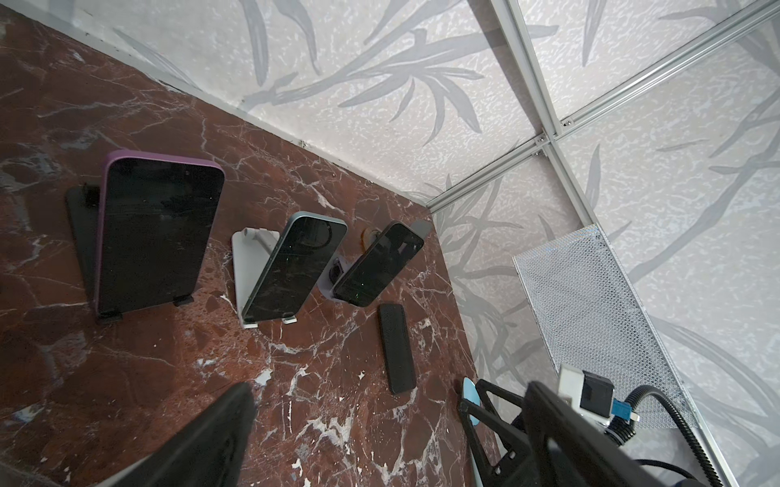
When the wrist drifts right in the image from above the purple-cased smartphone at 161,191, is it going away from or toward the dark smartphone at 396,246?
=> toward
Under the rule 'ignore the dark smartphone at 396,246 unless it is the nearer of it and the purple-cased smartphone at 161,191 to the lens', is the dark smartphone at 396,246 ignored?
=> yes
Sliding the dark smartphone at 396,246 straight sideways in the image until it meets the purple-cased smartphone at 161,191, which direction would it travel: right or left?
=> left
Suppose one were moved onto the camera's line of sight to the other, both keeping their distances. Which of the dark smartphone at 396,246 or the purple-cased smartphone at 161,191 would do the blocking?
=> the purple-cased smartphone
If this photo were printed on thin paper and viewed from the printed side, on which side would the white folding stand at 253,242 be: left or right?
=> left
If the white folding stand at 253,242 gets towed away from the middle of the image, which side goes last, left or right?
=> right
